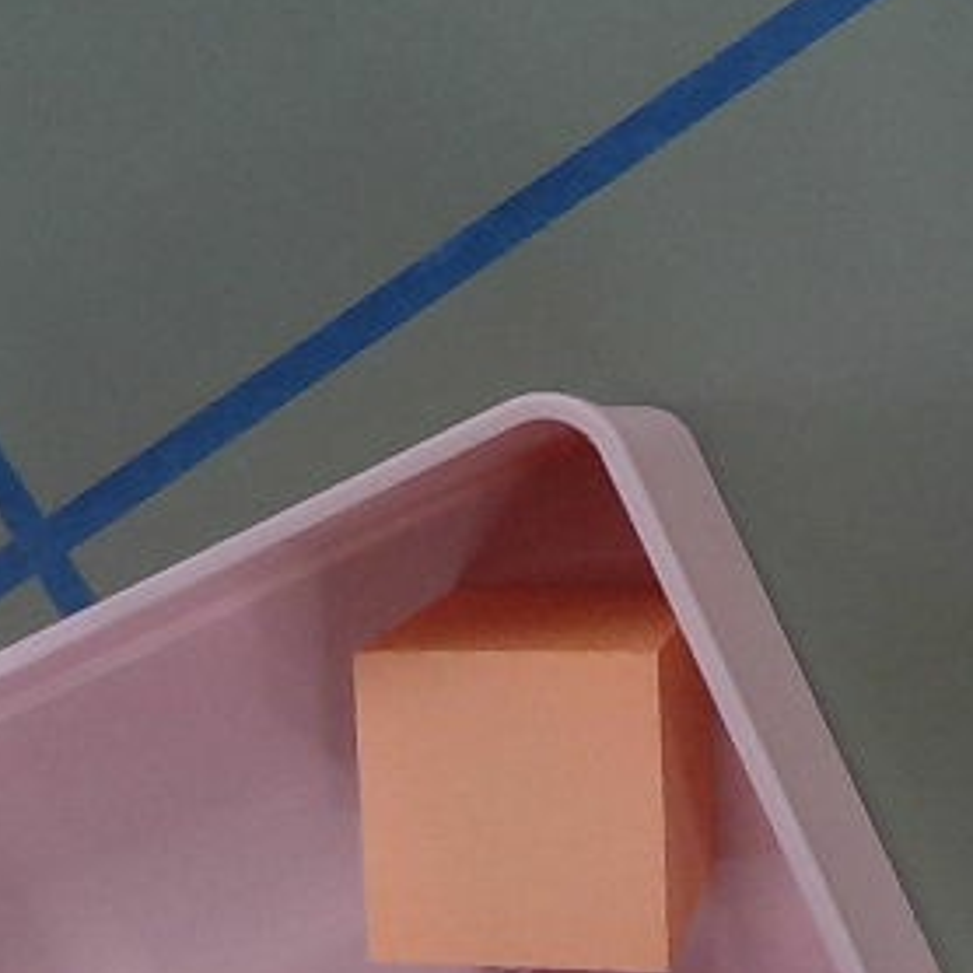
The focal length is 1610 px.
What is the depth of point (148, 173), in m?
0.395
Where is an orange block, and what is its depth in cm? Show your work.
Pixel: (533, 719)
Opposite edges: (535, 589), (535, 964)
Size in pixels = 964 − 589 = 375 px
Actual size ≈ 8.0 cm
Distance = focal length × actual size / size in pixels = 1610 × 8.0 / 375 = 34.3 cm
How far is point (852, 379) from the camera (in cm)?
37.3
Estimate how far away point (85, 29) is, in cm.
39.5
